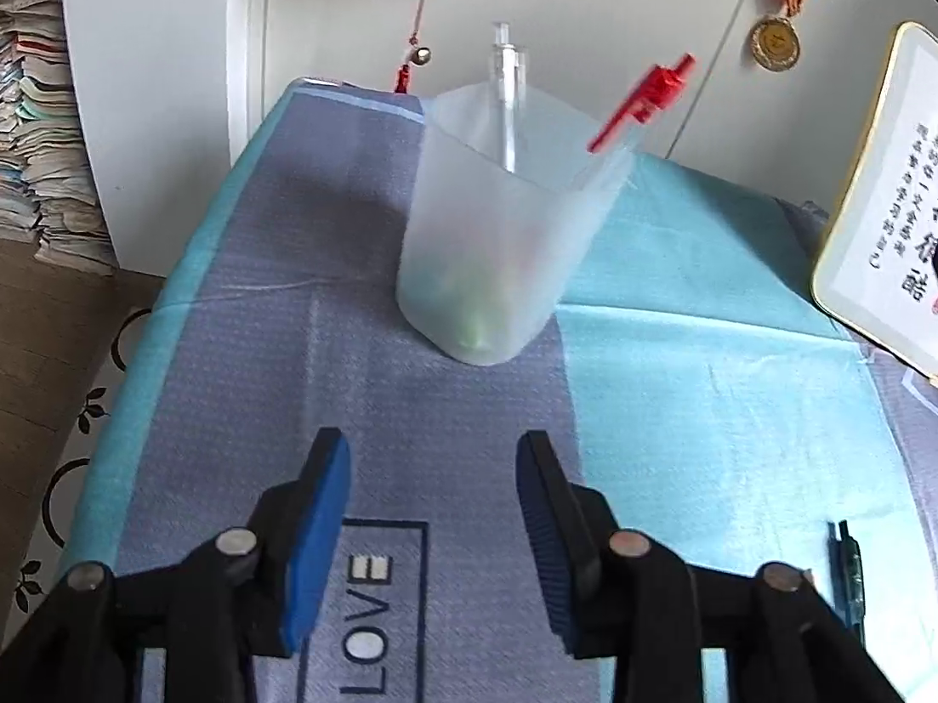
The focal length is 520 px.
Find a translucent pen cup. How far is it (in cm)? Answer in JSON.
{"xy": [496, 243], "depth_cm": 17.6}
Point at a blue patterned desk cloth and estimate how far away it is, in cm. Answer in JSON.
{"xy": [690, 385], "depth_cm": 24.1}
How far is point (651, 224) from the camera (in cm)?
32.5
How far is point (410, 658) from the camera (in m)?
0.141
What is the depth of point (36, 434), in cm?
61.9
